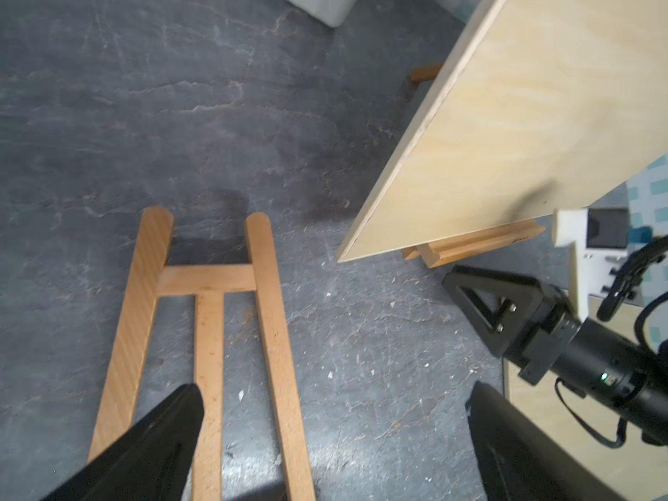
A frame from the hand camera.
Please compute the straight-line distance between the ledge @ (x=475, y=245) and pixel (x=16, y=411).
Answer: Approximately 14.4 in
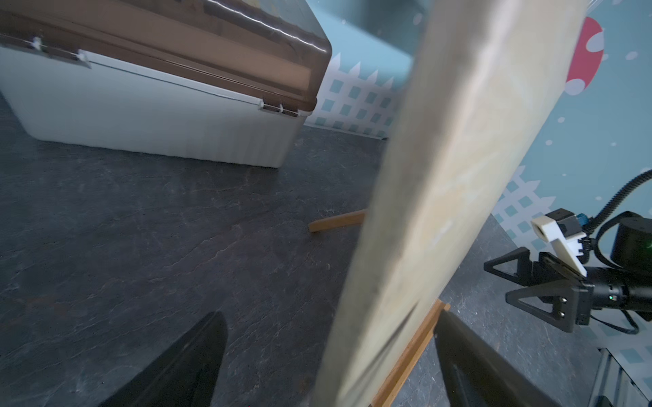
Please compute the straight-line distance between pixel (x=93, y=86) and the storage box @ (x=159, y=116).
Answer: Approximately 2.2 in
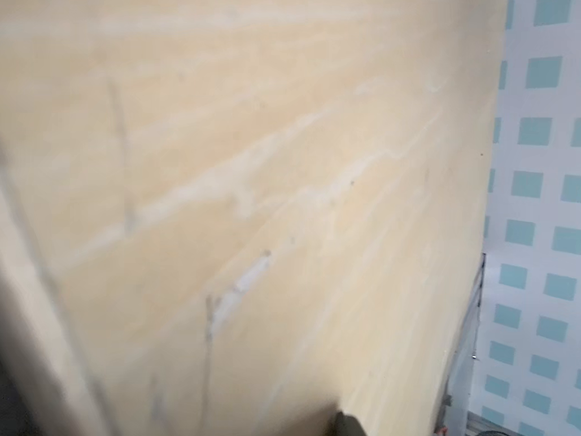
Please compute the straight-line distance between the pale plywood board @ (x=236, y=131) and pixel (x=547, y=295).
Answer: Approximately 22.6 in
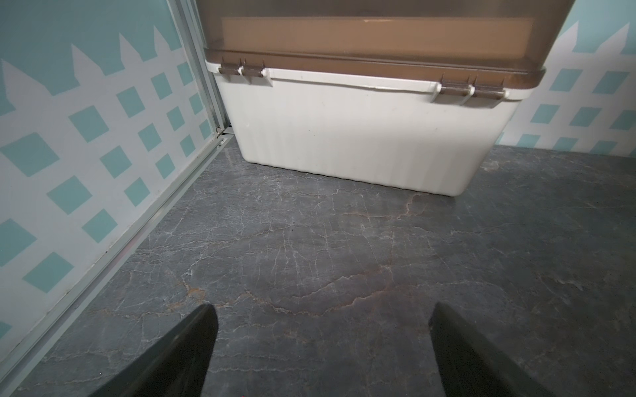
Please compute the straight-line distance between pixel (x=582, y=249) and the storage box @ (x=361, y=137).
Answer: Approximately 9.8 in
